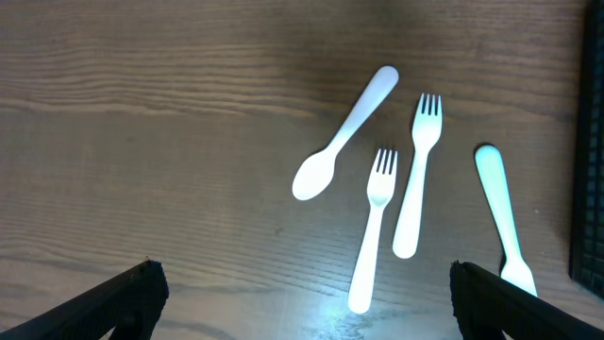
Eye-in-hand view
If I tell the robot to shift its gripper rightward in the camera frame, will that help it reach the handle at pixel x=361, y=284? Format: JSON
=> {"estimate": "yes"}
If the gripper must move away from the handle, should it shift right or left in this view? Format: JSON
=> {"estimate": "left"}
